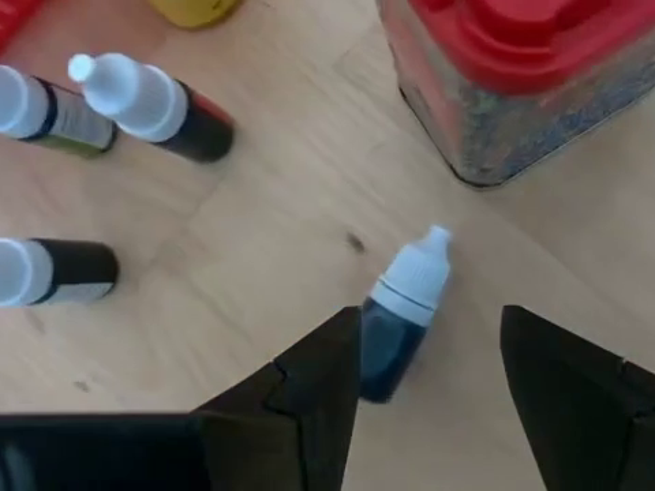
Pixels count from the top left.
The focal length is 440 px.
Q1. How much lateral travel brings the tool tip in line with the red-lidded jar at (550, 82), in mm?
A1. right by 10

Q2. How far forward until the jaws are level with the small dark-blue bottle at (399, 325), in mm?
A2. 5

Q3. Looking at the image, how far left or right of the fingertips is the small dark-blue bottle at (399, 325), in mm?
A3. left by 8

